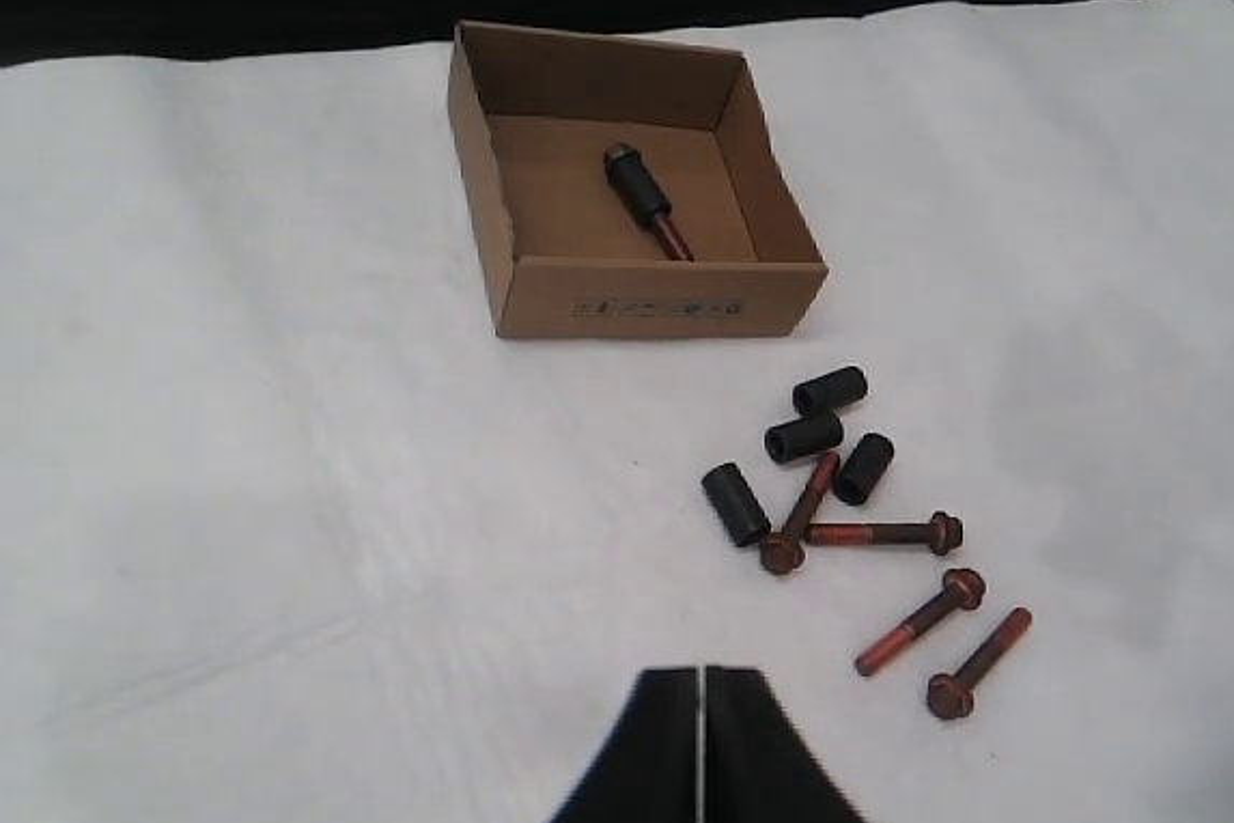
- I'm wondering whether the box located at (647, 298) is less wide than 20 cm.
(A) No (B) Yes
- B
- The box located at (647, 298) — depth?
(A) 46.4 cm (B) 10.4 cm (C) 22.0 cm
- A
